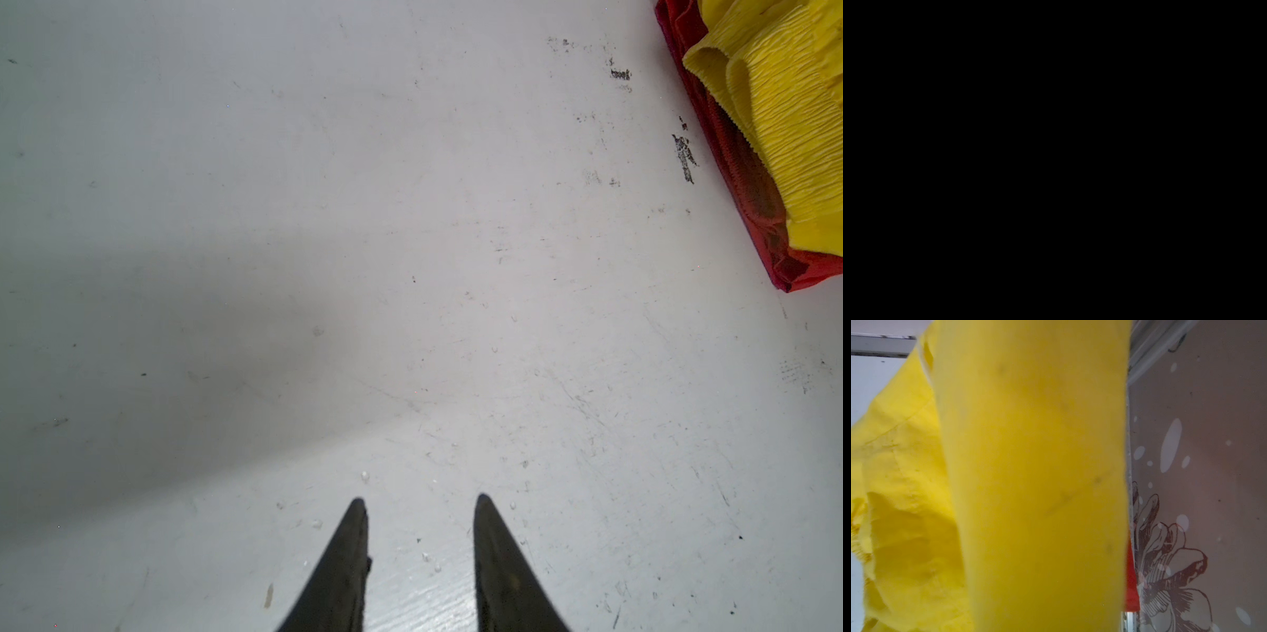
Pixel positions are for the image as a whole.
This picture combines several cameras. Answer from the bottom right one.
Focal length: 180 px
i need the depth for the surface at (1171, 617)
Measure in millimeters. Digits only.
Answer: 246
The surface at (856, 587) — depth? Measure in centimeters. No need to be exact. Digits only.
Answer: 20
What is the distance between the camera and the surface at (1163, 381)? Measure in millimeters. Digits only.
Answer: 252
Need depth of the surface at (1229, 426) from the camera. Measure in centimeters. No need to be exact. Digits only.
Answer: 18
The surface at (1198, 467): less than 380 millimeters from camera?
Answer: Yes
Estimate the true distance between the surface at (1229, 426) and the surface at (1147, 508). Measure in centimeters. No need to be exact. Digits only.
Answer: 14
